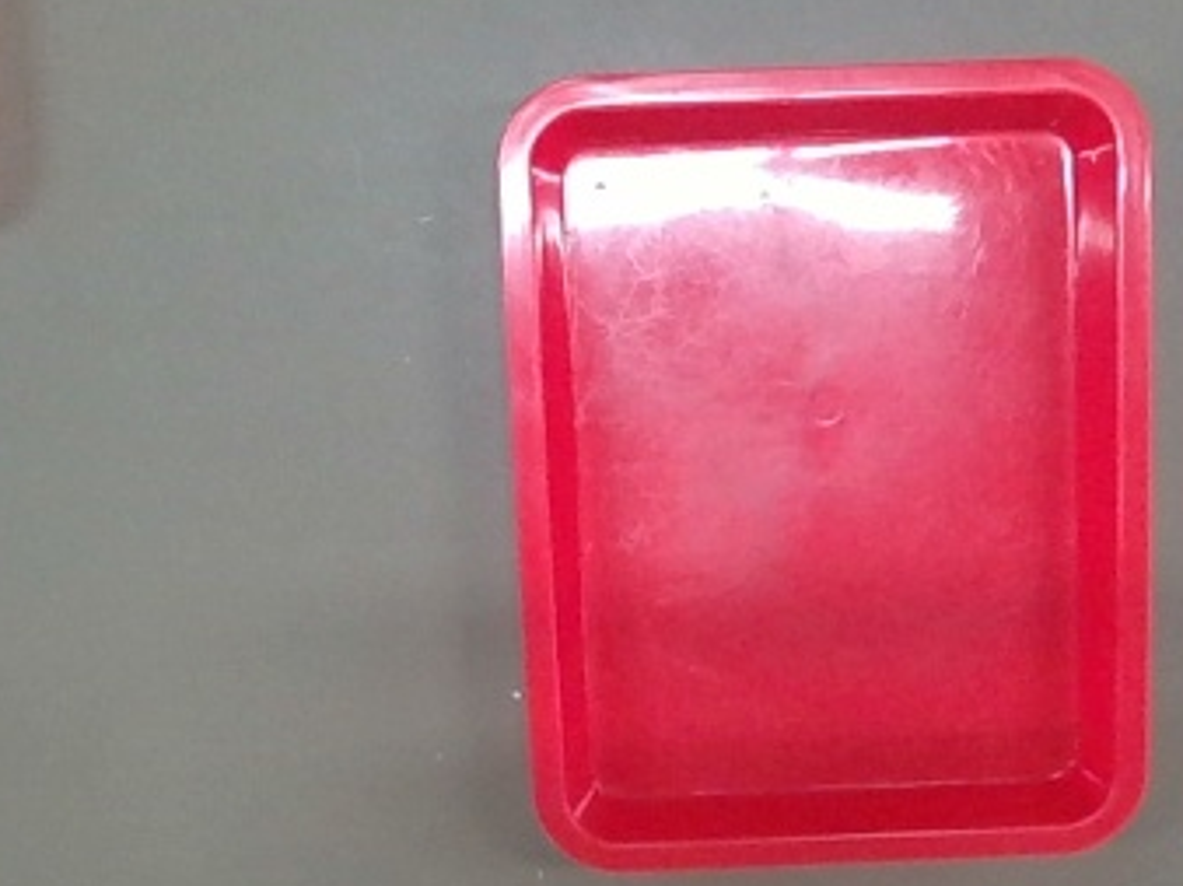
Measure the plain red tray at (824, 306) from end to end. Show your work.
Real size ≈ 33.0 cm
Endpoints: (821, 72), (852, 860)
Apparent size = √((852 − 821)² + (860 − 72)²) = 789 px
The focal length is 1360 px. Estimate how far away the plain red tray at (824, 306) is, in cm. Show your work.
Distance = focal length × real size / apparent size = 1360 × 33.0 / 789 = 56.9 cm
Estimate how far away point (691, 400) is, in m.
0.588
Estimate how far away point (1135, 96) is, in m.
0.571
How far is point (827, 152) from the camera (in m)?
0.573
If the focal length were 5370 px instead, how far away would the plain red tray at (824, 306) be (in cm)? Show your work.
Distance = focal length × real size / apparent size = 5370 × 33.0 / 789 = 224.6 cm
